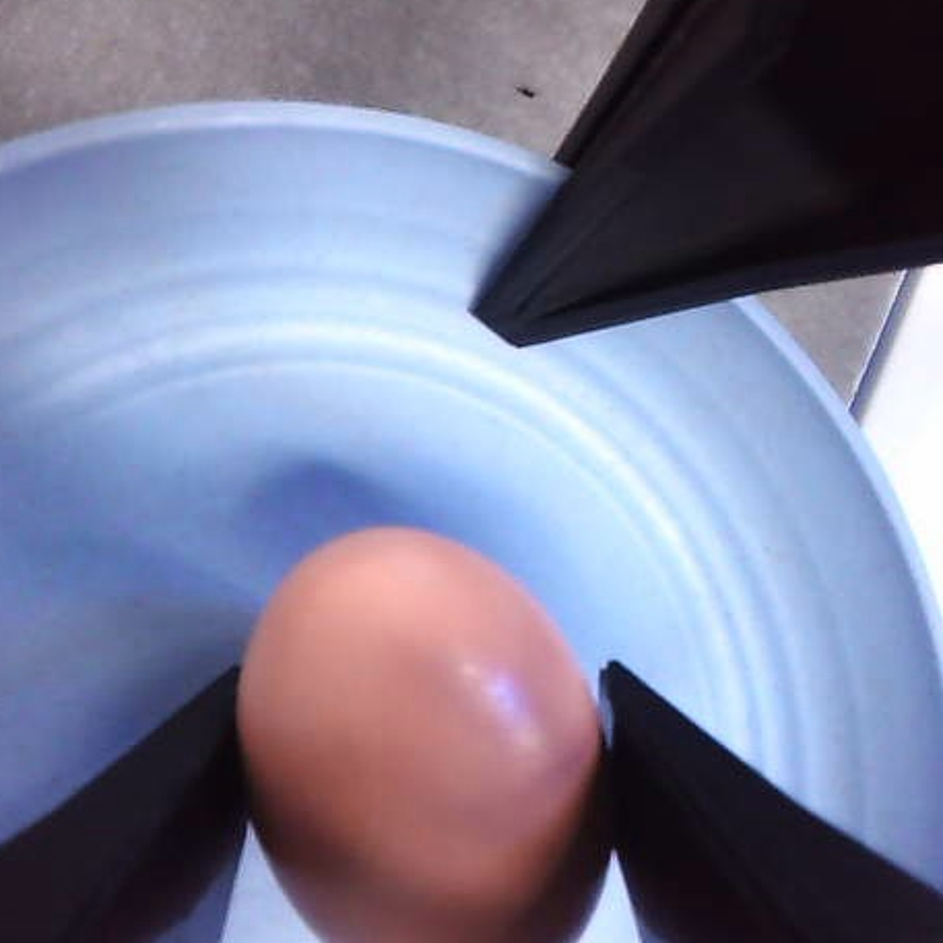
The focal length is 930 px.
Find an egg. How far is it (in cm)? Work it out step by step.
Position in the image: (417, 712)
Opposite edges: (244, 756), (598, 734)
Apparent size = sqrt((598 - 244)^2 + (756 - 734)^2) = 355 px
Actual size: about 4.0 cm
Depth = focal length * actual size / apparent size = 930 * 4.0 / 355 = 10.5 cm
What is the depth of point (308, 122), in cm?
11.9
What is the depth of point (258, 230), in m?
0.132
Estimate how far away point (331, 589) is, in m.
0.106
